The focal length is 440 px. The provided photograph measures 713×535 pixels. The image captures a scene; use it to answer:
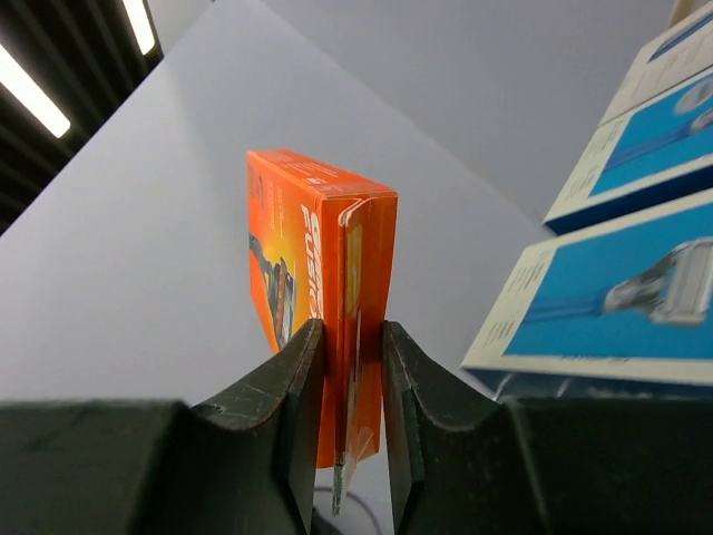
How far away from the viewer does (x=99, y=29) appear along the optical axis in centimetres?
213.4

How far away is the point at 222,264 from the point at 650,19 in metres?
0.707

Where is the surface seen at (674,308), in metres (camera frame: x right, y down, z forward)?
(0.140, 0.018, 0.189)

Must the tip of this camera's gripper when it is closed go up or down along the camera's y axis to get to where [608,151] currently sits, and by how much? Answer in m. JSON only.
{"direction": "up", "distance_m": 0.106}

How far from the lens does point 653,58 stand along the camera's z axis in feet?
1.222

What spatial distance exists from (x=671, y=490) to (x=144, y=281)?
32.40 inches

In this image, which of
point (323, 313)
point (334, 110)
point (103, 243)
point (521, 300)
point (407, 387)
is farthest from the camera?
point (334, 110)

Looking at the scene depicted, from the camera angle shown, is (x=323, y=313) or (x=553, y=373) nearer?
(x=323, y=313)

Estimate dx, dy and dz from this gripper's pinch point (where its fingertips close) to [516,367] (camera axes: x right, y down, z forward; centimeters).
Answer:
(10.0, 4.2, 11.2)

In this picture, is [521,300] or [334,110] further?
[334,110]

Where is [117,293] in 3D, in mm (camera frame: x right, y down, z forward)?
(-405, 47, 745)

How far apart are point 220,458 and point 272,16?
3.145 feet

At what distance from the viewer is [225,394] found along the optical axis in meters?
0.082

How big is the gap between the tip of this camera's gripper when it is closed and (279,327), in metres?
0.063

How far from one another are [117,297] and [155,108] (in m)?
0.340

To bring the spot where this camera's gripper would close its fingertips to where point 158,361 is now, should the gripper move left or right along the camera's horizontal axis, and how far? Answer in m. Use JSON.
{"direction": "left", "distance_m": 0.334}

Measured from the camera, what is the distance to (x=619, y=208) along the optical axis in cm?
28.7

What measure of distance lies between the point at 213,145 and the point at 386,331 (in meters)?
0.757

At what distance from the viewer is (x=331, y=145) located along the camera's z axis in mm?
865

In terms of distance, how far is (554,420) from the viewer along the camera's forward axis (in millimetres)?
33

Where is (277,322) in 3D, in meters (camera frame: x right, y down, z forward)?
(-0.035, 0.026, 0.204)

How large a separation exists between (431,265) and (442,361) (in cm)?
19.6

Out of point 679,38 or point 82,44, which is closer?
point 679,38

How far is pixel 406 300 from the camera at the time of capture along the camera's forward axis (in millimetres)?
880

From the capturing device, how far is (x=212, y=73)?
0.805 m

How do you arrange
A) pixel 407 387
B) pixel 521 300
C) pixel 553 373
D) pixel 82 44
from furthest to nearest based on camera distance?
1. pixel 82 44
2. pixel 521 300
3. pixel 553 373
4. pixel 407 387

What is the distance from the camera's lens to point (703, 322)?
17.3 cm
